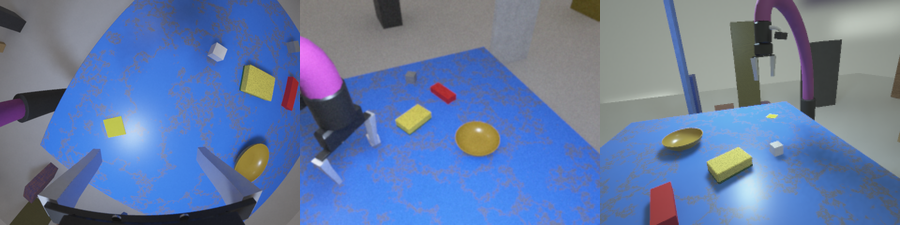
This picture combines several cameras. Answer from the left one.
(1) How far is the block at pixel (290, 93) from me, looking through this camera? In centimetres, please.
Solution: 32.3 centimetres
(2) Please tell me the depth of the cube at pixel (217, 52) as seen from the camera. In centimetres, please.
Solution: 29.5 centimetres
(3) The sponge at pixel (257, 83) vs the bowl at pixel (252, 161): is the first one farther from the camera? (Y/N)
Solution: N
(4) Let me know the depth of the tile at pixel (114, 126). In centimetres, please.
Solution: 35.1 centimetres
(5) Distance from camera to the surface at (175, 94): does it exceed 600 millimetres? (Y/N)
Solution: N
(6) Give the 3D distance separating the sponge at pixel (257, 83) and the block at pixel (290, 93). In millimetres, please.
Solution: 184 millimetres
